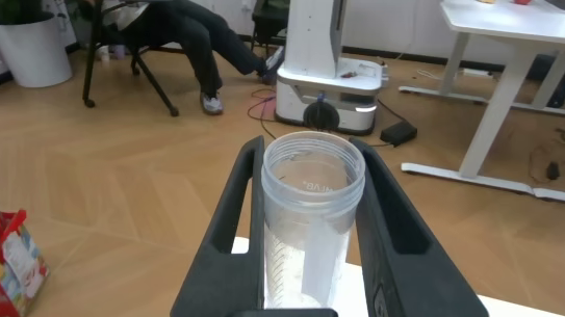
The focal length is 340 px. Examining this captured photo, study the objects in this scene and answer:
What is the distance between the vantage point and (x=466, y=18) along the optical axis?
49.74 inches

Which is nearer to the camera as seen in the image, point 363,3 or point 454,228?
point 454,228

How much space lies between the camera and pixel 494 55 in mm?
2817

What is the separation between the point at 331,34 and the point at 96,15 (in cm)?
121.8

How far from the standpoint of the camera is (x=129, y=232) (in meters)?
1.293

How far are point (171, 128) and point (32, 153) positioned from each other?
0.692 meters

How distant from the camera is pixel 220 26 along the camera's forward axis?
2.024m

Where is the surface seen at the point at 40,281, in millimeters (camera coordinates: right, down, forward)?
(-790, 400, 1068)

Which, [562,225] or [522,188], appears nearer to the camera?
[562,225]

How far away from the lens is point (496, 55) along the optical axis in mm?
2812

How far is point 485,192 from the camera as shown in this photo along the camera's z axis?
5.090 feet

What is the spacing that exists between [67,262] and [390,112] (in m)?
1.856

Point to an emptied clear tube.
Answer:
[310,202]

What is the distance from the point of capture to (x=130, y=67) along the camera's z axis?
8.509 ft

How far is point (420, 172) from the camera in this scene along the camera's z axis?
162.4 centimetres

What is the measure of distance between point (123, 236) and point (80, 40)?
7.350 ft

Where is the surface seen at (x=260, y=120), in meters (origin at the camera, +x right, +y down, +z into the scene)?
(-0.131, -0.229, 2.010)

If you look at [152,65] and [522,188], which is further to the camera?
[152,65]
